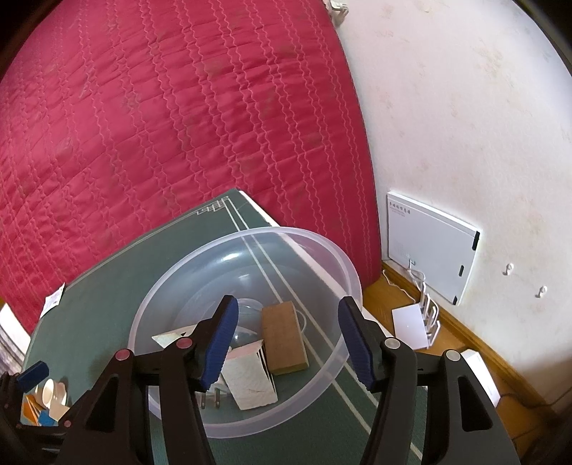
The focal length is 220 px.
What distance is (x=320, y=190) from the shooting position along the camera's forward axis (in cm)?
69.5

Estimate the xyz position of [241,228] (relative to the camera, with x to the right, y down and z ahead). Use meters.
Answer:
(-0.074, -0.022, 0.358)

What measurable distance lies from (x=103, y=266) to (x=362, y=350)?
61.7cm

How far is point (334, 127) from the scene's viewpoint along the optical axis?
0.629 m

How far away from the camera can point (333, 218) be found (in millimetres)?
760

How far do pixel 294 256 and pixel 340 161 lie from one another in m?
0.544

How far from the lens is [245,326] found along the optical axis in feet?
0.623

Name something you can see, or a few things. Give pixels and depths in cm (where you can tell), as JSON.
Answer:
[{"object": "clear plastic bowl", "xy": [250, 233]}, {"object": "brown wooden block", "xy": [284, 336], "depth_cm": 15.5}, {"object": "wall box", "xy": [429, 247], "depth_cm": 66.9}, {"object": "small white cup", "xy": [48, 390]}]

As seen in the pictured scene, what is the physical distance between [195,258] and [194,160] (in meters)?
0.378

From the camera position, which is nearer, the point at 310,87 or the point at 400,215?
the point at 310,87

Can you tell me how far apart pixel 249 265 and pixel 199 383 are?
204 millimetres

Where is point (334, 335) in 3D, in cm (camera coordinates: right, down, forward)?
(3.8, 7.4, 16.1)

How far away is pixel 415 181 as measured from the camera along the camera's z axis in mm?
623

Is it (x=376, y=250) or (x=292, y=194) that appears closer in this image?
(x=292, y=194)

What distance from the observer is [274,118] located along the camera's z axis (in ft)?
1.814

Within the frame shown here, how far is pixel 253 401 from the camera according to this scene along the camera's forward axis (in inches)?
4.87

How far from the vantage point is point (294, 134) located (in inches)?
23.37

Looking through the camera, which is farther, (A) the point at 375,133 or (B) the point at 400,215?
(B) the point at 400,215
